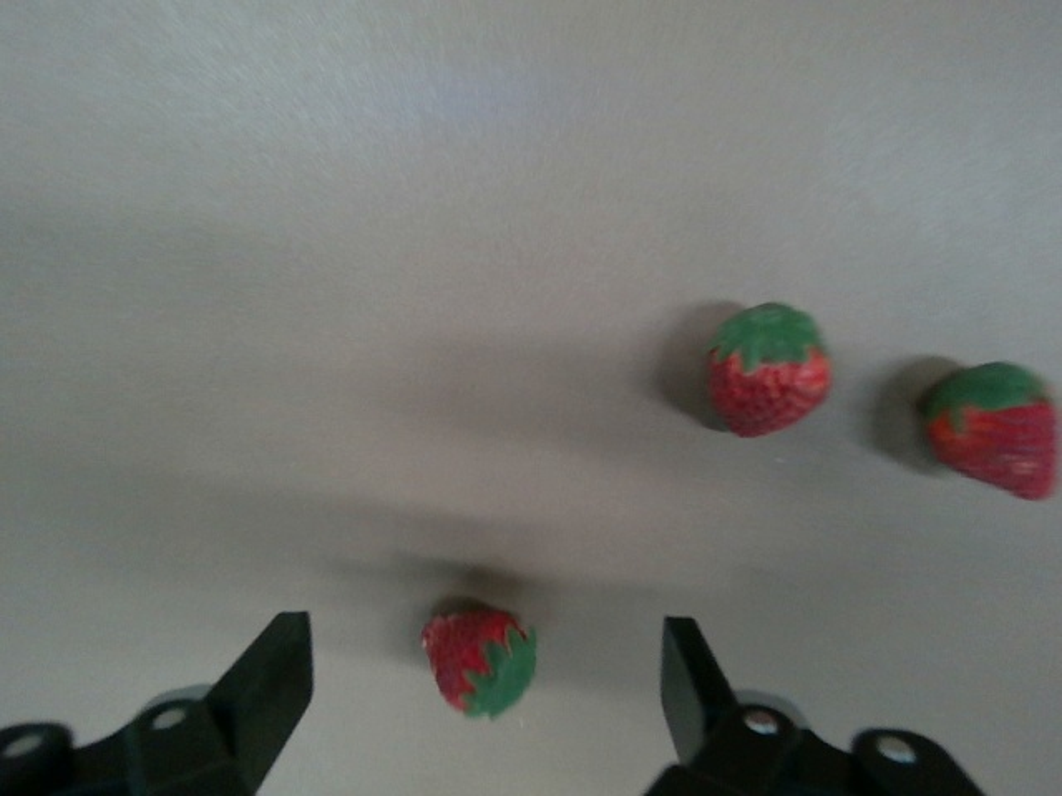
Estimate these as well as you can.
What's the minimum gripper opening that fits around the red strawberry at (482, 654)? Roughly is fine. Answer in a sentence.

In reality, the red strawberry at (482, 654) is 3 centimetres wide.

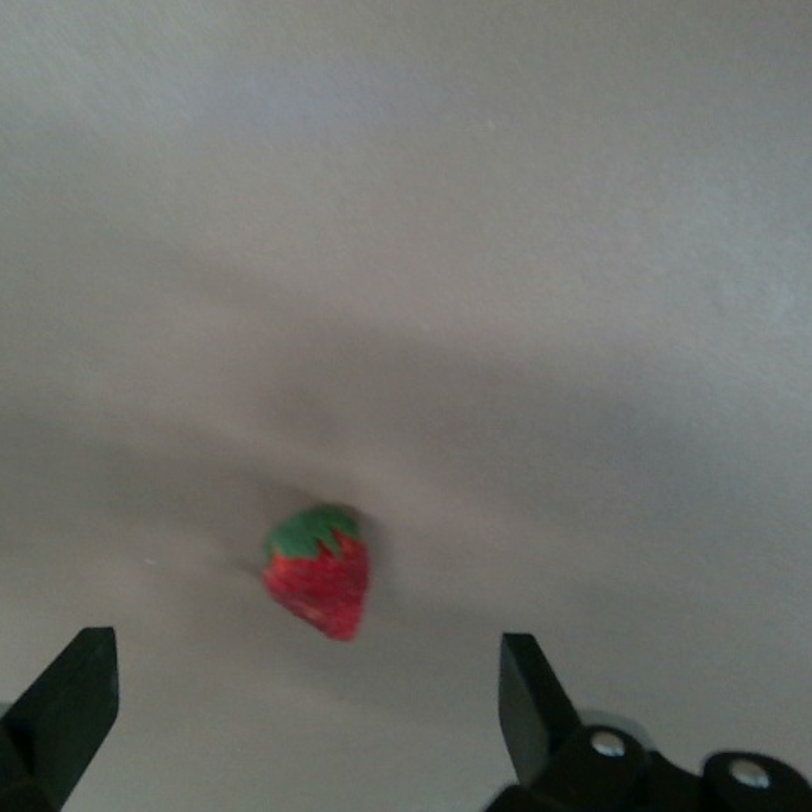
What's the minimum gripper opening that fits around the strawberry? Roughly is fine. Answer in a sentence.

In reality, the strawberry is 3 centimetres wide.

